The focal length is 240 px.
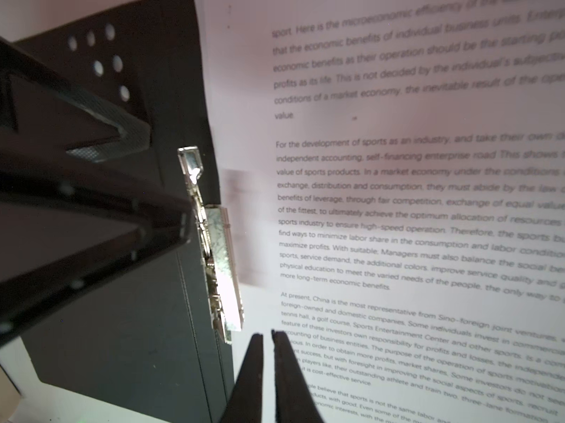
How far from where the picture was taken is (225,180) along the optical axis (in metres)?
0.14

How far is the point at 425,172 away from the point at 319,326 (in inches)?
4.03

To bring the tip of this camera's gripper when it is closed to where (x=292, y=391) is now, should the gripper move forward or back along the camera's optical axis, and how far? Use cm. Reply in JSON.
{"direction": "back", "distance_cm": 3.0}

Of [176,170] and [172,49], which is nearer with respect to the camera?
[172,49]

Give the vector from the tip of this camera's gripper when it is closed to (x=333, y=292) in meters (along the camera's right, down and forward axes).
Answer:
(0.037, -0.005, 0.048)

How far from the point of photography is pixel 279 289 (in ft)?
0.49

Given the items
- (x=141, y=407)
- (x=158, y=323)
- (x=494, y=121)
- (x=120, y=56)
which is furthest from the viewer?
(x=141, y=407)

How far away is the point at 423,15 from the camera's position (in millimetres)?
97

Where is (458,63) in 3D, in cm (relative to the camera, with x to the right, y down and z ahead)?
(7.0, -5.5, 9.9)

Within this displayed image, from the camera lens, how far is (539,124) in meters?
0.10

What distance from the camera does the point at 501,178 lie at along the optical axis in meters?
0.11

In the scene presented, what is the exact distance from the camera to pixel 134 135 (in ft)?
0.43

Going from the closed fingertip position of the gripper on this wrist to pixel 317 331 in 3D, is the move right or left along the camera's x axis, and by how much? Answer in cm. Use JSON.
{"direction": "right", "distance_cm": 2.9}

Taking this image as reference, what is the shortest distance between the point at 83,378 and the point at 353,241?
1.050ft

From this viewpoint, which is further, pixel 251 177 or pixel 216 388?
pixel 216 388

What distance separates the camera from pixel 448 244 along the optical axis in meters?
0.12

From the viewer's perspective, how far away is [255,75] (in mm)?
116

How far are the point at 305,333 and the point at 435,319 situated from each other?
74 mm

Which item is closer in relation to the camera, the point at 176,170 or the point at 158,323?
the point at 176,170

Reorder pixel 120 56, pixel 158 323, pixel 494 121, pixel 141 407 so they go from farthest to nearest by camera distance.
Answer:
pixel 141 407, pixel 158 323, pixel 120 56, pixel 494 121

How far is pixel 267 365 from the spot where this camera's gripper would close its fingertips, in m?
0.09

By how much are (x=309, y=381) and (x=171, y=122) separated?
0.599 ft

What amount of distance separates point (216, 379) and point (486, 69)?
243mm

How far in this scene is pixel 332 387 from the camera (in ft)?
0.54

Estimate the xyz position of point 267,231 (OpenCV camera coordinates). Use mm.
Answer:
(-9, 11, 140)

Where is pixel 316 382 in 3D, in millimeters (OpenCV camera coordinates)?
(23, 110, 165)

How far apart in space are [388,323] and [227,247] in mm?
102
